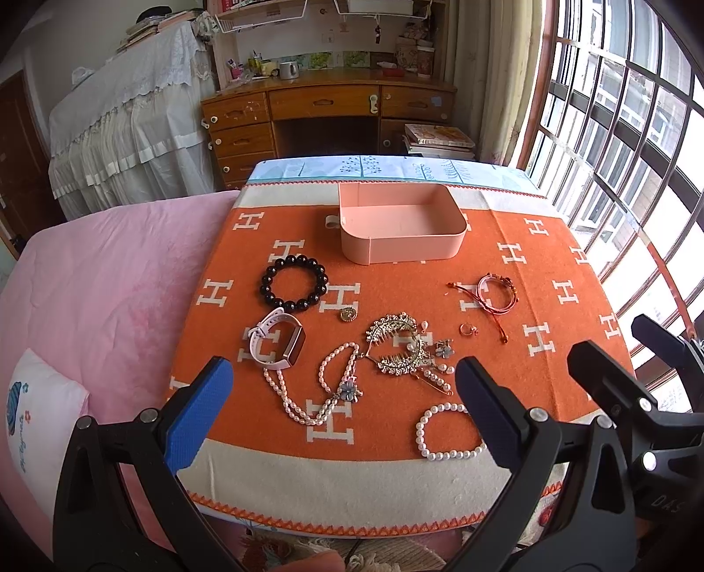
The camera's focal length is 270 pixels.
### The spot at [446, 453] or the orange H-patterned cloth seen at [549, 263], which one's closer?
The spot at [446, 453]

### Checking: how far is the small gold pendant seen at [347, 315] from my camera right now? Use mm.
314 millimetres

### Who is nearer to the camera, the empty pink box seen at [403, 224] or the pink-strapped watch seen at [297, 347]?
The pink-strapped watch

### The wooden desk seen at [330, 101] — depth? Use mm.
1016 millimetres

### Of the gold comb seen at [387, 328] and the spot at [251, 492], which is a longer way from the camera?
The gold comb seen at [387, 328]

### What's the z-distance of the spot at [266, 438] from the camera? Use mm.
229 millimetres

